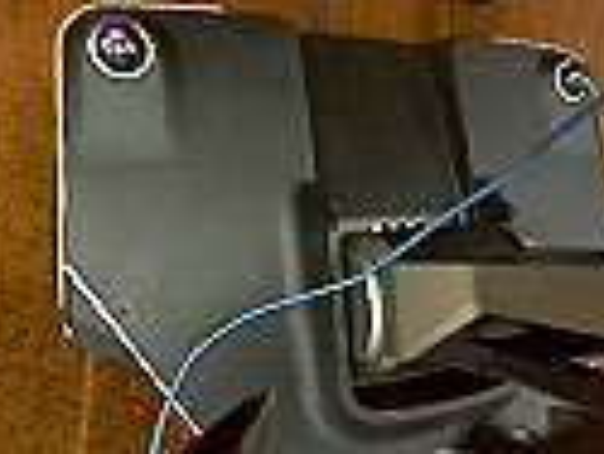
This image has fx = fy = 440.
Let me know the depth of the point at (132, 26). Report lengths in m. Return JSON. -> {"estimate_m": 0.40}
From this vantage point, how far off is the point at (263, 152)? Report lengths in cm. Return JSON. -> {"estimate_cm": 42}
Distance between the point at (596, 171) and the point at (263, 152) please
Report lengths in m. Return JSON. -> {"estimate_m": 0.44}
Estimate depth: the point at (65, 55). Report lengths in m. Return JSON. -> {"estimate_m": 0.39}
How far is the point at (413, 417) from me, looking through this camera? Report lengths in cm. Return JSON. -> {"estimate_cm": 39}
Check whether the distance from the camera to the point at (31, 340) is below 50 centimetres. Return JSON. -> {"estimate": false}
